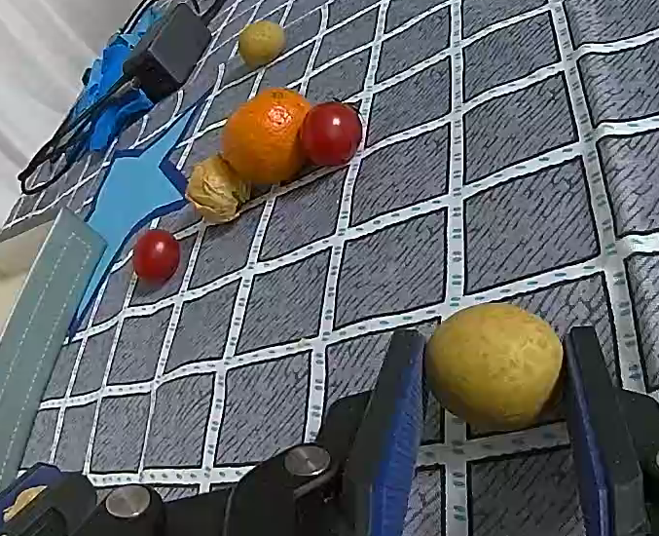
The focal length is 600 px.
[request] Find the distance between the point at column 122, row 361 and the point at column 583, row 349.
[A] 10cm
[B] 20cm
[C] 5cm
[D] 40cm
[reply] B
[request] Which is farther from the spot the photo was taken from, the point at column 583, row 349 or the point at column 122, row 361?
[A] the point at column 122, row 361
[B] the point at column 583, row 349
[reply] A
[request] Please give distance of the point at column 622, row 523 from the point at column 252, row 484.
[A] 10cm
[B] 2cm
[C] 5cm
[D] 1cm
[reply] C
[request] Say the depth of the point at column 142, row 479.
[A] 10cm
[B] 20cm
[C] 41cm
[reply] B
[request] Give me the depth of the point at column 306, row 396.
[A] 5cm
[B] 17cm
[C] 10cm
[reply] B
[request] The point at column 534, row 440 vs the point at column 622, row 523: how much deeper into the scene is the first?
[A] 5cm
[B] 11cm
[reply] A
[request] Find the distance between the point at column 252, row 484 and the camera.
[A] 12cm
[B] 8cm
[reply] B
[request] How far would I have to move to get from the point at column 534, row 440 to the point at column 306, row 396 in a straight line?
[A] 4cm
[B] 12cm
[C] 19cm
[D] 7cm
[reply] D
